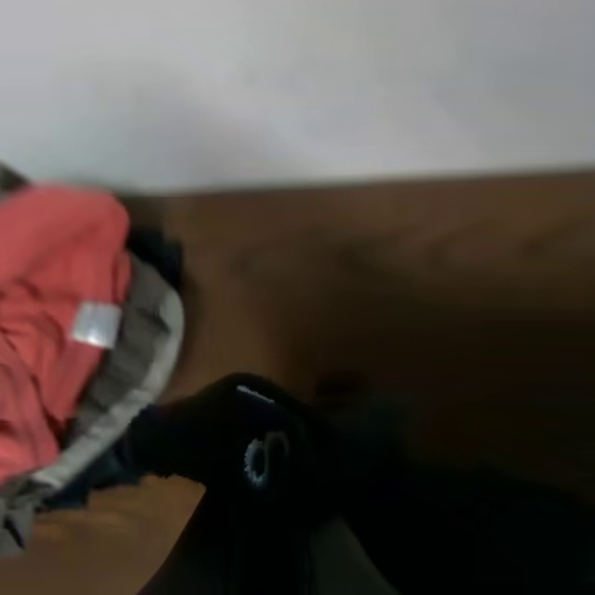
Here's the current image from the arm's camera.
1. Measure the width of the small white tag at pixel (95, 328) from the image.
3cm
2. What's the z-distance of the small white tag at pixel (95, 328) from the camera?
41cm
